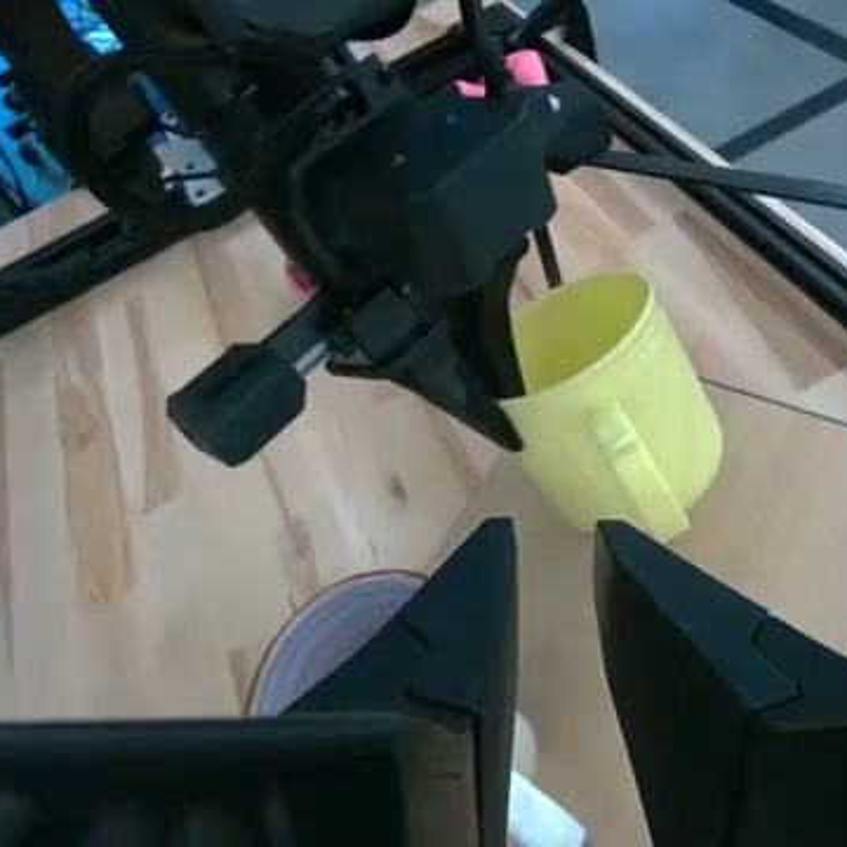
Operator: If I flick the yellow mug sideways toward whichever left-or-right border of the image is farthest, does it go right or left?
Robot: Left
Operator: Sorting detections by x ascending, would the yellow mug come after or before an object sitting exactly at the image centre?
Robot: After
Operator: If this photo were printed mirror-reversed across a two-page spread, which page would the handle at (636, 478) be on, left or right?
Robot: Left
